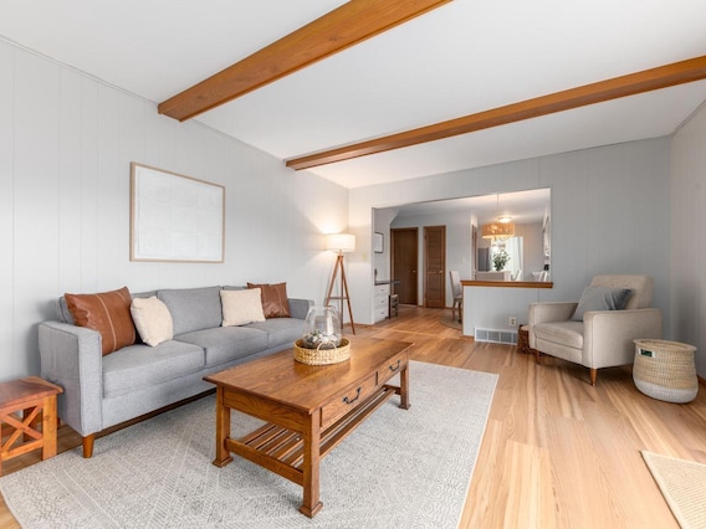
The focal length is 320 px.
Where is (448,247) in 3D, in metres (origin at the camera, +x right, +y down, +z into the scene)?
(2.32, -0.40, 7.58)

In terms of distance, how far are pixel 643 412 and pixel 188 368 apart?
10.3 ft

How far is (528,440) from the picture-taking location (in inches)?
71.1

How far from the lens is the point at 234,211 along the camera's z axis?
3.56 m

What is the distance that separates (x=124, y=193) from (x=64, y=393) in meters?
1.57

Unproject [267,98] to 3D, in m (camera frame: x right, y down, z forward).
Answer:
(-0.71, -1.39, 2.69)

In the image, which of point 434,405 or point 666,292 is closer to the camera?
point 434,405

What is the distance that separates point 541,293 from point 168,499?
4.08 metres

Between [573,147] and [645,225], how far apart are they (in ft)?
3.77

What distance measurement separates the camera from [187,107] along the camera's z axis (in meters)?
2.73

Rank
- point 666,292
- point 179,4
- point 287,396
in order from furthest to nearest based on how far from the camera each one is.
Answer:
point 666,292
point 179,4
point 287,396

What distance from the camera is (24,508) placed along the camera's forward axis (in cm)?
136

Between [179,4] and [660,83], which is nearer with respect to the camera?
[179,4]

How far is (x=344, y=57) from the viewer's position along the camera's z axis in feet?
7.00

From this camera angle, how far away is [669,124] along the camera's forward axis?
2.96 meters

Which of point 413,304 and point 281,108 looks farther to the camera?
point 413,304

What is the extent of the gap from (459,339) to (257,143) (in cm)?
360

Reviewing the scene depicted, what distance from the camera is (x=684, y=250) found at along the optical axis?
2906 mm

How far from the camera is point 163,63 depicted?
227cm

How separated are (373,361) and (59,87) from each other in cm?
287

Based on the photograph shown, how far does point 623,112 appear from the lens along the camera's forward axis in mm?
2742

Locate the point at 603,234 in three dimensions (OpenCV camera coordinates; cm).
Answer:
(289, -35, 353)

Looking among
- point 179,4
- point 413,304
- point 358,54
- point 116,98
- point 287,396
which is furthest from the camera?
point 413,304
